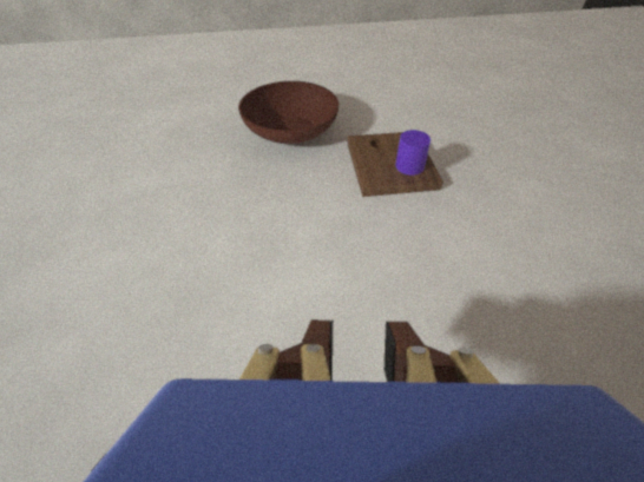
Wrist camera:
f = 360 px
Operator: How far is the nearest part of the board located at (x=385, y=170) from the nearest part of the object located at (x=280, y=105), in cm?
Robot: Roughly 2 centimetres.
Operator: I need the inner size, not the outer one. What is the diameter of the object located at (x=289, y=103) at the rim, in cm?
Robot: Roughly 9 centimetres.
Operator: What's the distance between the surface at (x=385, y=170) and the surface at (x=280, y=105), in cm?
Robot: Roughly 15 centimetres.
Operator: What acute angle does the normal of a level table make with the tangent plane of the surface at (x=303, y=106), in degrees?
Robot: Roughly 51°.
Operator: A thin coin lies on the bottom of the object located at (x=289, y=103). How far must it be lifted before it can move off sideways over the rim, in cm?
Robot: Roughly 3 centimetres.
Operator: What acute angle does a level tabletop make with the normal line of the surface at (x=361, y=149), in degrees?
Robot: Roughly 90°.
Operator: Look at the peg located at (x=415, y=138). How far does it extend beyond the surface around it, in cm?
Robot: Roughly 3 centimetres.
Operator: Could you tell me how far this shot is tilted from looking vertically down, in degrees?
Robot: Roughly 41°.
